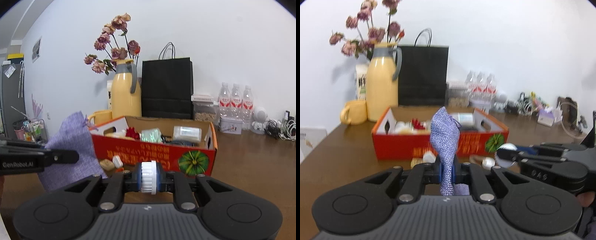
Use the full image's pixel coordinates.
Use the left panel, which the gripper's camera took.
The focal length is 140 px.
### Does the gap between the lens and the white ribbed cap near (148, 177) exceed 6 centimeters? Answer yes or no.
Yes

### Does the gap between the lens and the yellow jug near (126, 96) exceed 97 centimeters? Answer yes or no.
No

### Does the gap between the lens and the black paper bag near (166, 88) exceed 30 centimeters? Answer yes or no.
Yes

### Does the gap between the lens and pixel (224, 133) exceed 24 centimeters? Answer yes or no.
Yes

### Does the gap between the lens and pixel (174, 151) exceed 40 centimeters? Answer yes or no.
No

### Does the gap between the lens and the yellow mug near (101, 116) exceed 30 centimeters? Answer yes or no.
Yes

